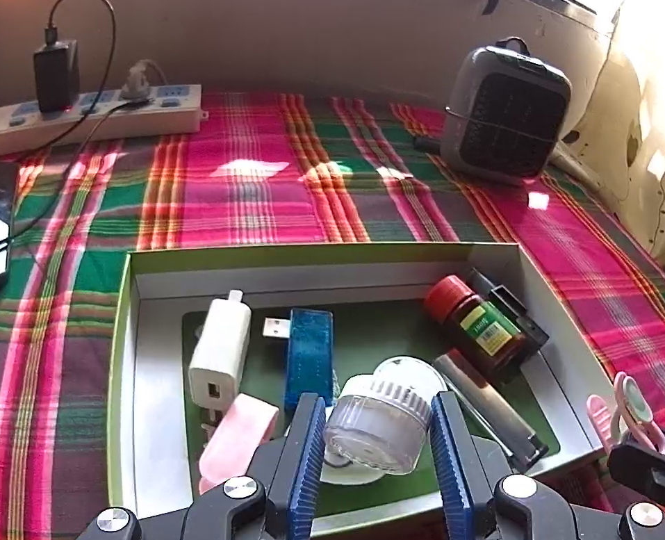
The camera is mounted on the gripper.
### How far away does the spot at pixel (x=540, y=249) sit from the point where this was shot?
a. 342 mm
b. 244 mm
a

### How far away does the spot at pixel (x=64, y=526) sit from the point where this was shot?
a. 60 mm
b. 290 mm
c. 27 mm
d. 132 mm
d

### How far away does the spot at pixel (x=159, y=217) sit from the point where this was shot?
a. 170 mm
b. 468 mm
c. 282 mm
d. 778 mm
c

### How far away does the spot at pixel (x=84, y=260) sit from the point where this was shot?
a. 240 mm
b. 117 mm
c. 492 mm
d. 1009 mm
a

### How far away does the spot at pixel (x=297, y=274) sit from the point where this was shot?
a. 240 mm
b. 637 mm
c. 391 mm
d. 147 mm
a

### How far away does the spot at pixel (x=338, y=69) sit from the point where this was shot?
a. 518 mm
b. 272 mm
a

